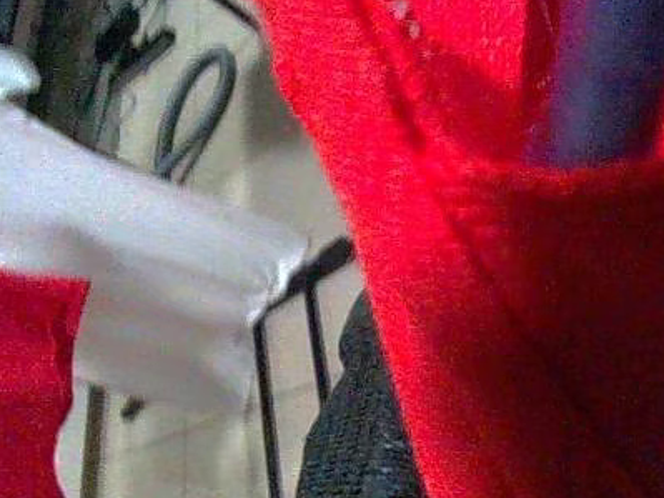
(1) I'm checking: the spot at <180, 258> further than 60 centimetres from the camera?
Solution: Yep
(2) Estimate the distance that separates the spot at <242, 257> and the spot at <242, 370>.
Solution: 19.5 centimetres
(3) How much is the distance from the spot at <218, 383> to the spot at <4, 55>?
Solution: 55.7 centimetres
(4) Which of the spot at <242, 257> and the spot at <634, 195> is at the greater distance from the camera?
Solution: The spot at <242, 257>
